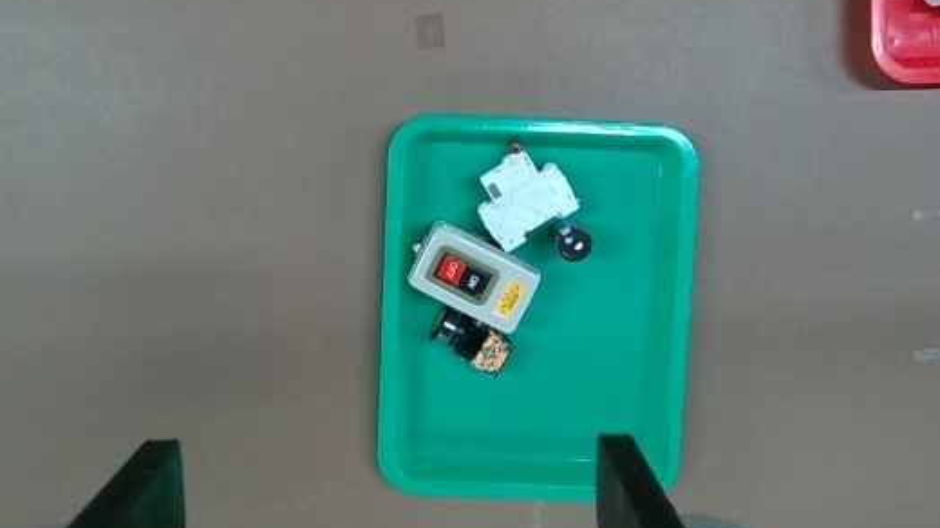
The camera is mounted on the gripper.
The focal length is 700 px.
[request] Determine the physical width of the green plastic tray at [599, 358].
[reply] Maybe 0.261 meters.
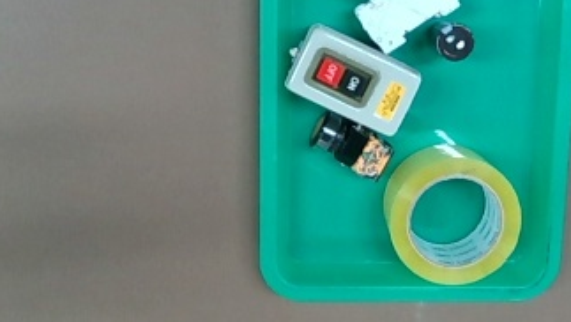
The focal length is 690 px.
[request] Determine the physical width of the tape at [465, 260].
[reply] Maybe 0.110 meters.
